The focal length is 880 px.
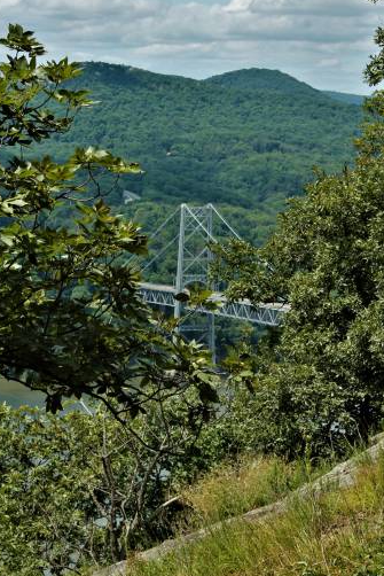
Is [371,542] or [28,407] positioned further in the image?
[28,407]

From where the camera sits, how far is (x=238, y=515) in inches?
220

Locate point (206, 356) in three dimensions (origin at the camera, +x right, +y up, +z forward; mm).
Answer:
(66, -303, 3919)

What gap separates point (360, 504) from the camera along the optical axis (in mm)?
5025

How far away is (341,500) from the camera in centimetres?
503

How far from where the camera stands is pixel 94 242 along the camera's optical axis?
12.6 feet

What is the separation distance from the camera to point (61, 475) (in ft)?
55.0

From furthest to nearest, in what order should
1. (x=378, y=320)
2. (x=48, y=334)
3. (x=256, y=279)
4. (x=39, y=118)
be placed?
(x=256, y=279)
(x=378, y=320)
(x=39, y=118)
(x=48, y=334)

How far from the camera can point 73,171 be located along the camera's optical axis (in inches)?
149

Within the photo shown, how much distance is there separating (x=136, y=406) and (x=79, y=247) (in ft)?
2.47

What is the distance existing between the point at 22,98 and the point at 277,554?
2.61 meters

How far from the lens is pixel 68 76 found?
13.5ft

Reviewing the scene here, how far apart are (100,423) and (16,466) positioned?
2.12m

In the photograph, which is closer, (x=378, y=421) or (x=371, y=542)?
(x=371, y=542)

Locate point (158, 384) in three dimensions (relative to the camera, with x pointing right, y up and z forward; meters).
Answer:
(-0.15, -0.44, 3.99)

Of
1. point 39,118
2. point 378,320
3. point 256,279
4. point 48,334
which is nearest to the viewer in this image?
point 48,334

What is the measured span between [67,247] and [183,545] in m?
2.30

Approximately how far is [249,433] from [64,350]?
1110 centimetres

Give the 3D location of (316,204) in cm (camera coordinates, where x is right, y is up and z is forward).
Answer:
(213, 142, 1500)

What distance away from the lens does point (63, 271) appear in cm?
403

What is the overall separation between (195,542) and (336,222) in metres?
10.0

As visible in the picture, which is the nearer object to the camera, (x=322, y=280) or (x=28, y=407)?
(x=322, y=280)

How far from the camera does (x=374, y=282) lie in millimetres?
14120
